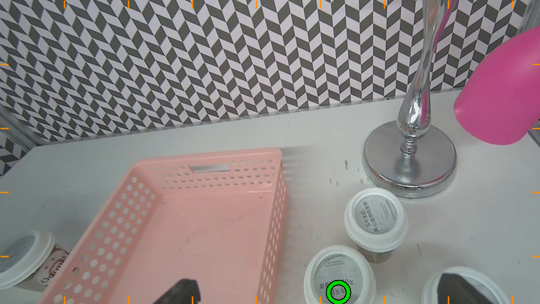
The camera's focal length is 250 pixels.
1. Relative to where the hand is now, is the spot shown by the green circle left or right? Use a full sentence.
Relative to my fingers, the spot shown by the green circle is on my right.
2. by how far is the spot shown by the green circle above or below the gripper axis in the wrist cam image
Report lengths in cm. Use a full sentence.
From the hand camera's perspective, the spot shown by the green circle is offset from the gripper centerline by 15.5 cm down.
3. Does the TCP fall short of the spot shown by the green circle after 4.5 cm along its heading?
Yes
